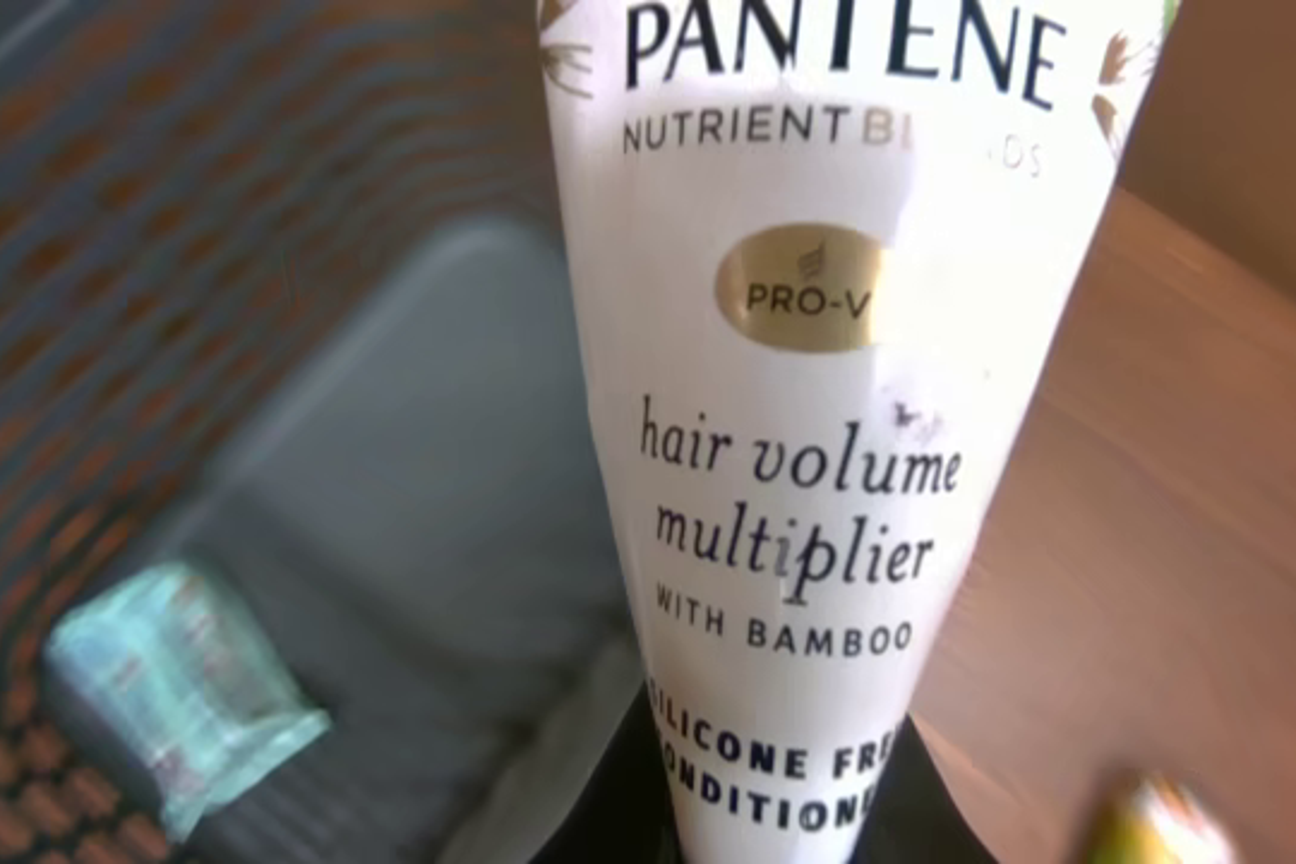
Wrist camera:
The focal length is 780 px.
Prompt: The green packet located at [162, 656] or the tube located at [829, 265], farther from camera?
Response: green packet

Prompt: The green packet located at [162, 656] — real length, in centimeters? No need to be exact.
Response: 12

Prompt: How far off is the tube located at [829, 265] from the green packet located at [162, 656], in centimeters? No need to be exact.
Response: 47

